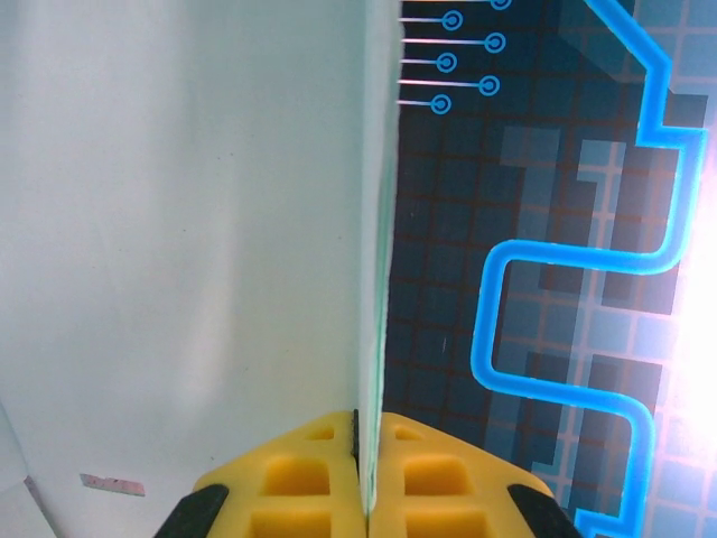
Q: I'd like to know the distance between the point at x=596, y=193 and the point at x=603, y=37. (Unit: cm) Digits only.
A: 12.7
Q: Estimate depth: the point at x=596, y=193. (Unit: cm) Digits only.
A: 35.9
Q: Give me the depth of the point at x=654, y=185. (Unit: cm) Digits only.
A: 34.9
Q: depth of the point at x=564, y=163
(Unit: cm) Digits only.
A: 36.4
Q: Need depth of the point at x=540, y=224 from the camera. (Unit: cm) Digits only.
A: 36.9
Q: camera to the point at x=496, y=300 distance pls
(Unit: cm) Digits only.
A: 37.8
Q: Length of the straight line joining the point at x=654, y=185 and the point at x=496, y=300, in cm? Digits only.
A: 15.5
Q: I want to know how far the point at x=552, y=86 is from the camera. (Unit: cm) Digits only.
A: 36.5
